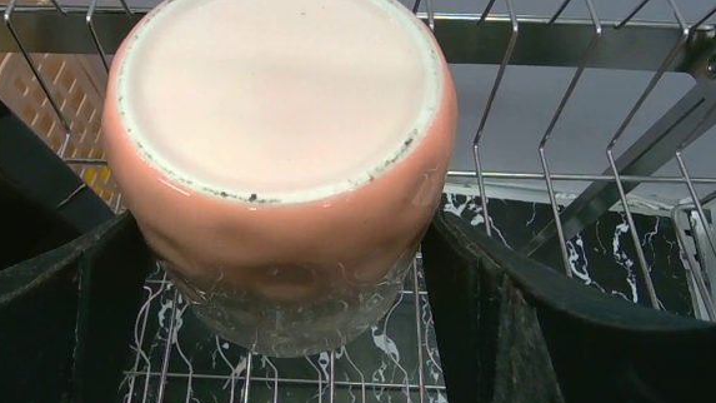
(1) fingertips to the peach mug at (281,118) under 100 millimetres?
Solution: Yep
